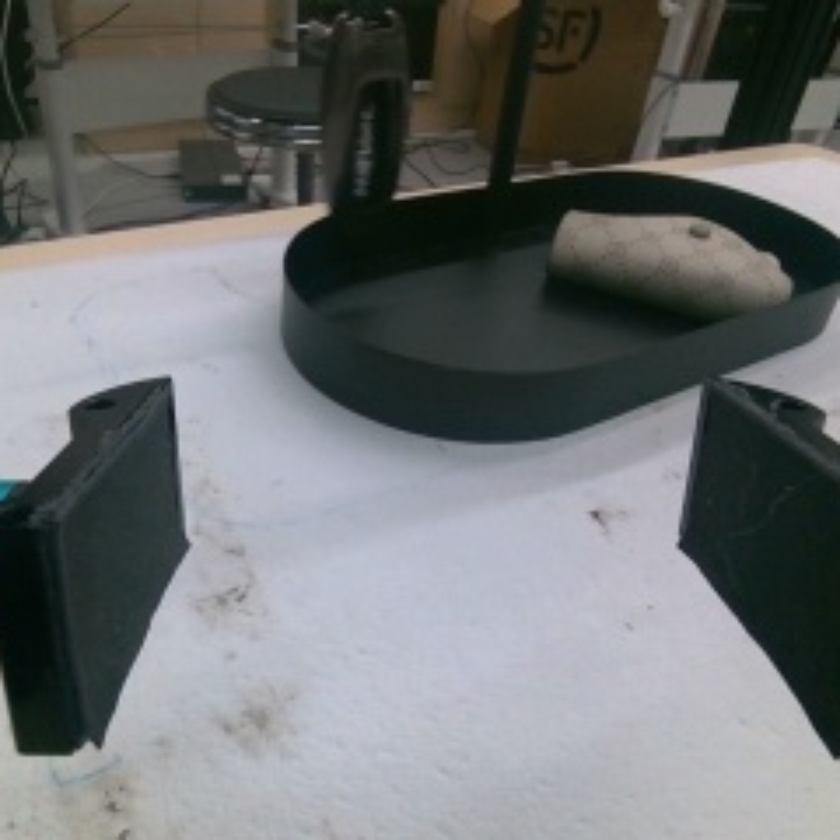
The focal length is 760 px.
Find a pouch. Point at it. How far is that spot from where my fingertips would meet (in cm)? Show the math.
Where the fingertips would meet: at (432, 470), depth ~ 11.4 cm
Pouch: at (666, 264), depth ~ 34.8 cm
Ahead = object depth - fingertip depth = 34.8 - 11.4 = 23.4 cm
Right of the fingertips ~ 12.8 cm
Down from the fingertips ~ -7.9 cm
Distance = sqrt(ahead**2 + right**2 + down**2) = sqrt(23.4**2 + 12.8**2 + (-7.9)**2) = 27.8 cm
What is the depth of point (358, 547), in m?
0.23
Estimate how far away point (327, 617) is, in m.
0.20
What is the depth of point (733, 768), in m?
0.18
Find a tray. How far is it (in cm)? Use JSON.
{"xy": [449, 376], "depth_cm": 25.6}
